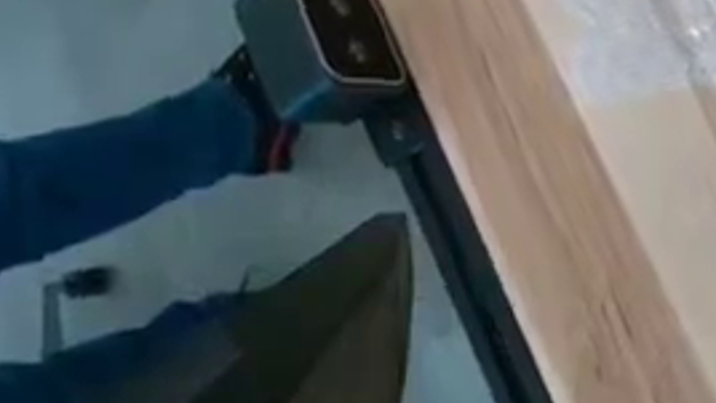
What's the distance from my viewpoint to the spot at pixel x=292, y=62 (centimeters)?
27.5
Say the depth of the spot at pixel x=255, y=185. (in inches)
51.0
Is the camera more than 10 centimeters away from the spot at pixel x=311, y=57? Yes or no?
yes
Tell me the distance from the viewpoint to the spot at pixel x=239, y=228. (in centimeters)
131.6
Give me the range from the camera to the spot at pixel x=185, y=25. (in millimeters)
1350
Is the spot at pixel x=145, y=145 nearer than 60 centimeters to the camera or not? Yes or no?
no
